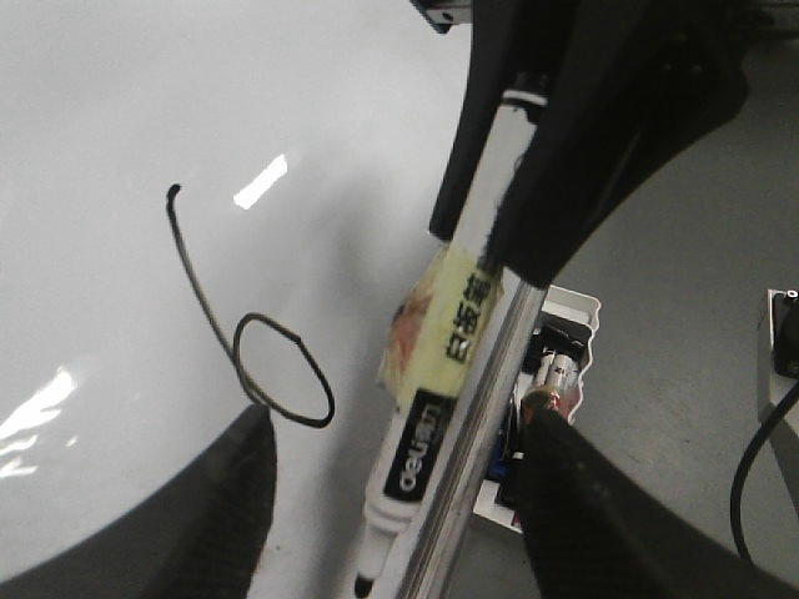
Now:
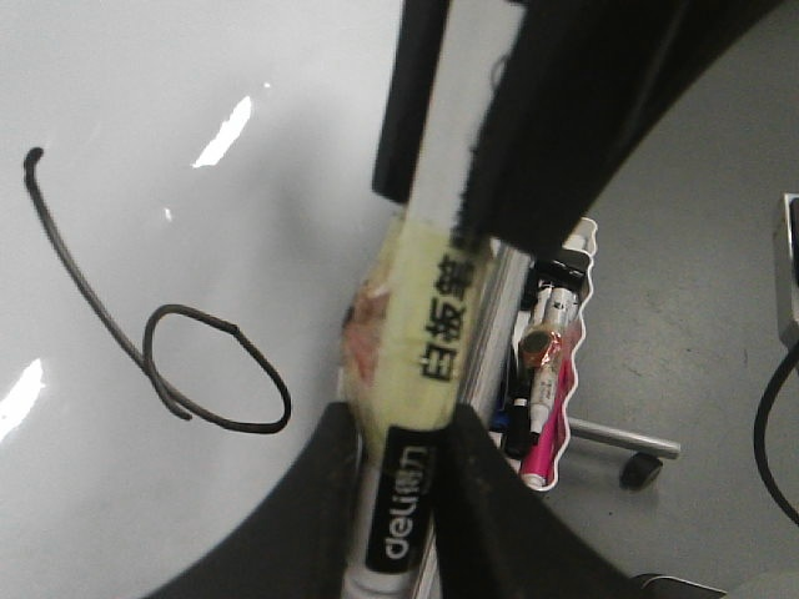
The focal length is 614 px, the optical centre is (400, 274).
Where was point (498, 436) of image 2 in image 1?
[495, 485]
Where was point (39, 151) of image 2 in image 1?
[178, 187]
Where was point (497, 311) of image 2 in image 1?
[505, 358]
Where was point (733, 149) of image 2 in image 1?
[741, 250]
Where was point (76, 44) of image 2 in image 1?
[210, 111]
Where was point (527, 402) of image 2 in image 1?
[525, 455]
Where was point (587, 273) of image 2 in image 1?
[588, 345]
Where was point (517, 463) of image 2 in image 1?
[511, 512]
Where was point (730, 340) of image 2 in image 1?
[730, 436]
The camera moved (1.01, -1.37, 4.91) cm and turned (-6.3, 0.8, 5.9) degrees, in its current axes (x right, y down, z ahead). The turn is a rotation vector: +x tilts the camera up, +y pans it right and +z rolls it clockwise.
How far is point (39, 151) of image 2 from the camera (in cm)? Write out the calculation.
In image 1: (178, 187)
Lens distortion: small
With the camera's turn undone = (178, 187) rotated by (6.3, -0.8, -5.9) degrees = (152, 141)
Shift in x = 152 - 39 = 113 px
Pixels from centre = 152 - 400 = -248 px
Depth = (focal length * move right - pixels from centre * move ahead) / shift = (614 * 1.01 - (-248) * 4.91) / 113 = (620.14 - (-1217.68)) / 113 = 1837.82 / 113 = 16.3 cm
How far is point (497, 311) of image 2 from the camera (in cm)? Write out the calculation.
In image 1: (505, 358)
Lens distortion: small
With the camera's turn undone = (505, 358) rotated by (6.3, -0.8, -5.9) degrees = (500, 279)
Shift in y = 279 - 311 = -32 px
Pixels from centre = 279 - 274 = 5 px
Depth = (focal length * move down - pixels from centre * move ahead) / shift = (614 * (-1.37) - 5 * 4.91) / (-32) = (-841.18 - 24.55) / (-32) = -865.73 / (-32) = 27.1 cm
